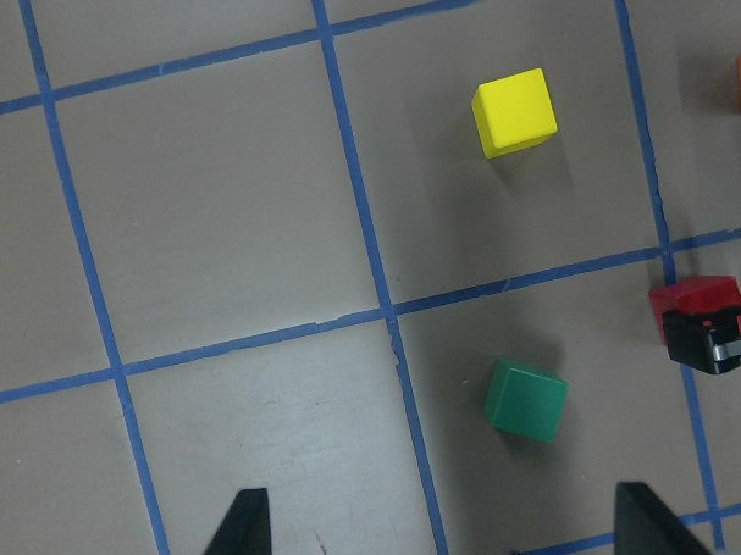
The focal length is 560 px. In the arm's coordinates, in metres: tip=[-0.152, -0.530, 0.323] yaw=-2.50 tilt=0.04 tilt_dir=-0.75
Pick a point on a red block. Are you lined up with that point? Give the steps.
Red block: at (698, 293)
Where the gripper would land: (411, 337)
Gap right in the picture ≈ 0.220 m
Gap up in the picture ≈ 0.039 m
Picture right, in the arm's axes = (cos(yaw), sin(yaw)) = (cos(-2.50), sin(-2.50)) = (-0.801, -0.598)
Picture up, in the arm's axes = (-sin(yaw), cos(yaw)) = (0.598, -0.801)
Move = gap right * picture right + gap up * picture up = 0.220 * (-0.801, -0.598) + 0.039 * (0.598, -0.801) = (-0.153, -0.163) m
Goal = tip + move = (-0.152, -0.530) + (-0.153, -0.163) = (-0.305, -0.693) m
Distance to move = sqrt((-0.153)^2 + (-0.163)^2) = 0.224 m
Lined up (within 0.02 m)? 0.224 >= 0.02, so no
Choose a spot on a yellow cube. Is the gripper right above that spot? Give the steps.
Yellow cube: at (510, 106)
Where the gripper would land: (411, 337)
Gap right in the picture ≈ 0.075 m
Gap up in the picture ≈ 0.182 m
Picture right, in the arm's axes = (cos(yaw), sin(yaw)) = (cos(-2.50), sin(-2.50)) = (-0.801, -0.598)
Picture up, in the arm's axes = (-sin(yaw), cos(yaw)) = (0.598, -0.801)
Move = gap right * picture right + gap up * picture up = 0.075 * (-0.801, -0.598) + 0.182 * (0.598, -0.801) = (0.049, -0.191) m
Goal = tip + move = (-0.152, -0.530) + (0.049, -0.191) = (-0.103, -0.721) m
Distance to move = sqrt(0.049^2 + (-0.191)^2) = 0.197 m
Lined up (within 0.02 m)? 0.197 >= 0.02, so no
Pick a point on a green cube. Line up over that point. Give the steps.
Green cube: at (525, 403)
Where the gripper would land: (411, 337)
Gap right in the picture ≈ 0.086 m
Gap up in the picture ≈ -0.045 m
Picture right, in the arm's axes = (cos(yaw), sin(yaw)) = (cos(-2.50), sin(-2.50)) = (-0.801, -0.598)
Picture up, in the arm's axes = (-sin(yaw), cos(yaw)) = (0.598, -0.801)
Move = gap right * picture right + gap up * picture up = 0.086 * (-0.801, -0.598) + (-0.045) * (0.598, -0.801) = (-0.096, -0.015) m
Goal = tip + move = (-0.152, -0.530) + (-0.096, -0.015) = (-0.248, -0.545) m
Distance to move = sqrt((-0.096)^2 + (-0.015)^2) = 0.097 m
Lined up before the move (within 0.02 m)? 0.097 >= 0.02, so no
